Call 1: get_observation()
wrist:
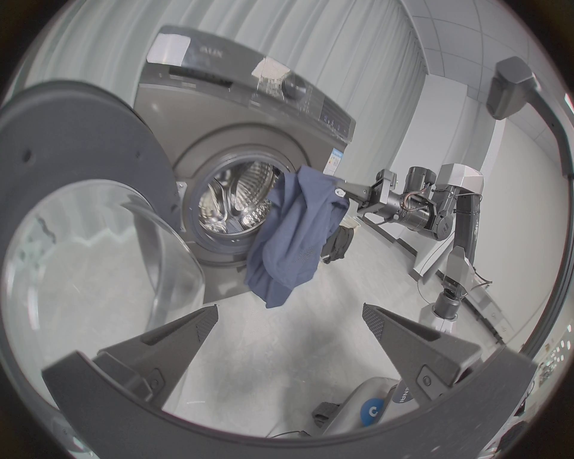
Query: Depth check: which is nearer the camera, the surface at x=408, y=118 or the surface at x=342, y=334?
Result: The surface at x=342, y=334.
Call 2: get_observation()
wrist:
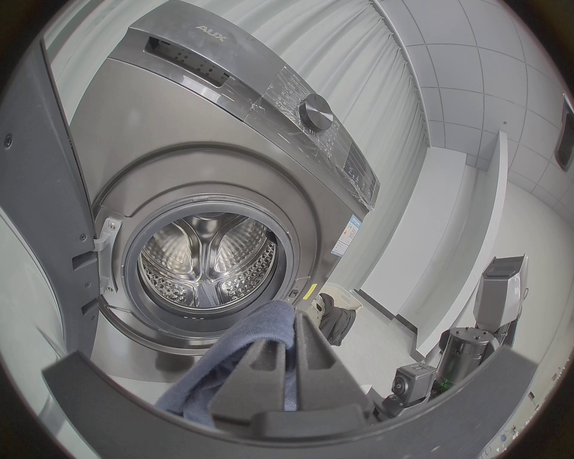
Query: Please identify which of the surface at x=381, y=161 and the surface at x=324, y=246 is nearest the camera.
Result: The surface at x=324, y=246.
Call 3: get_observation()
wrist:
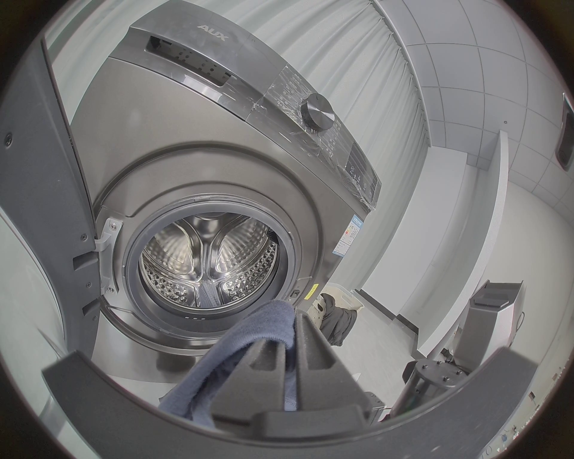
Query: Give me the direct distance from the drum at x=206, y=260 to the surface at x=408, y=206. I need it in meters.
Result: ~2.735 m.
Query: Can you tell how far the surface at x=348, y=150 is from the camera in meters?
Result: ~0.276 m.
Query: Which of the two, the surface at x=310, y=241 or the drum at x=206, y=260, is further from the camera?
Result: The drum at x=206, y=260.
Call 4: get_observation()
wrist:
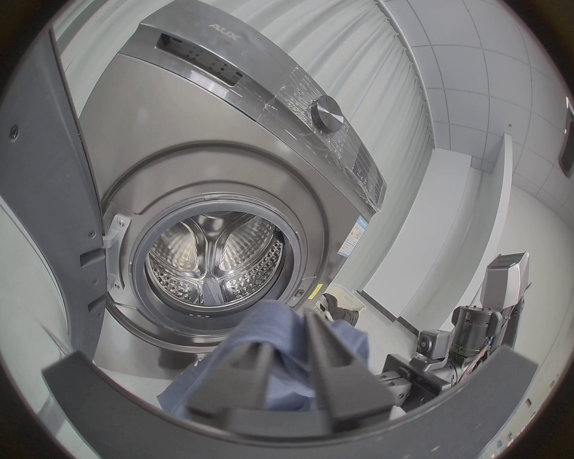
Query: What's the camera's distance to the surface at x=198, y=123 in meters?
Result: ~0.145 m.
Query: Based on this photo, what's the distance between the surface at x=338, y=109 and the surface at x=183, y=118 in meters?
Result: ~0.227 m.
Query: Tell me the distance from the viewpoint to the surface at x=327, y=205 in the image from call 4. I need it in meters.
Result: ~0.297 m.
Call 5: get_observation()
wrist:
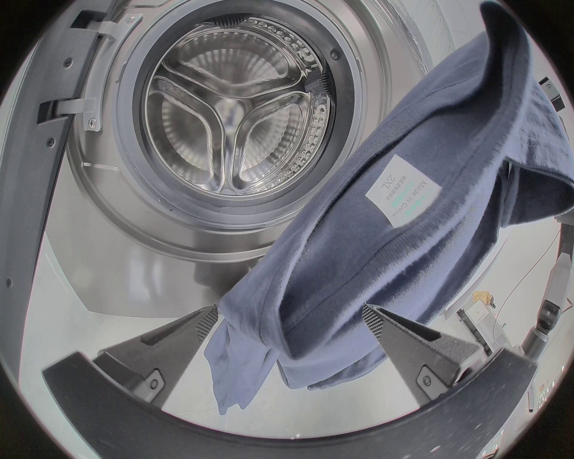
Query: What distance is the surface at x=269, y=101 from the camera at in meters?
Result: ~0.364 m.
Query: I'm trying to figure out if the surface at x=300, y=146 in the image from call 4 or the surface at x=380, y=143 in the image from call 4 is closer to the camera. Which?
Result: The surface at x=300, y=146 in the image from call 4.
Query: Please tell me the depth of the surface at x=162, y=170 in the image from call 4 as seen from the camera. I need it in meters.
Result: ~0.153 m.
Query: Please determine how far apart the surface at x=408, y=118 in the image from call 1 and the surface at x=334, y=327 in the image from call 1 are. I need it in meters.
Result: ~2.815 m.
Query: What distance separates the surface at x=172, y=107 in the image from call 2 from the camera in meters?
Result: ~0.123 m.
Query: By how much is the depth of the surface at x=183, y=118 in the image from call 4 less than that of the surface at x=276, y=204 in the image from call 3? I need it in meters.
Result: 0.128 m.
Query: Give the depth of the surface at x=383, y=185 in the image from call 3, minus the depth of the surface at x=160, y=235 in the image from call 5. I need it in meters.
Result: 1.251 m.
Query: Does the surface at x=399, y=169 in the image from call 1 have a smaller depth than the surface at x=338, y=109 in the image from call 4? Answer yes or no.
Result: No.
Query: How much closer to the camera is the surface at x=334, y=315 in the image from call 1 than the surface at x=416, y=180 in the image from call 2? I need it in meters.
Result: 1.220 m.
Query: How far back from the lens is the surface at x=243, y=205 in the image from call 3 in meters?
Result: ~0.222 m.
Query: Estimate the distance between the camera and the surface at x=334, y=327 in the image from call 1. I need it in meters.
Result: ~0.718 m.
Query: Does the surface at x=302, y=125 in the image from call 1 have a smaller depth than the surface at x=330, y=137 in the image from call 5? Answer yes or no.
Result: No.
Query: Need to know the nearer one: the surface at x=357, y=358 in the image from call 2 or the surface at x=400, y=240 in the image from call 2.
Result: The surface at x=357, y=358 in the image from call 2.
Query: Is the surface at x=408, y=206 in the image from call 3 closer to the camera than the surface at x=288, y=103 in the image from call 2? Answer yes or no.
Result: No.
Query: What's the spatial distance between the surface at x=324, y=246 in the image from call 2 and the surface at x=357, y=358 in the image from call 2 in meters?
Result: ~1.081 m.
